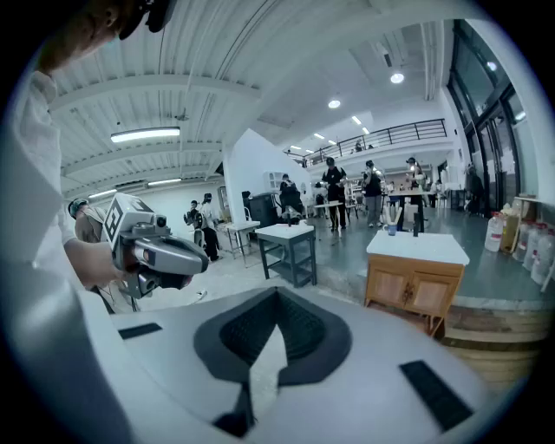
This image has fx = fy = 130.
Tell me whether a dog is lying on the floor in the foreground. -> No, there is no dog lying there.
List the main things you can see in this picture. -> People, tables, a wooden cabinet, containers, ceiling lights, a railing, windows, a handheld gripper.
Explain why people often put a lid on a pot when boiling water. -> A lid traps heat, so the water boils sooner and less energy is wasted.
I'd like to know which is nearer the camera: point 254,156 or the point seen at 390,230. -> point seen at 390,230
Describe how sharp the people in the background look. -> Small and somewhat blurry.
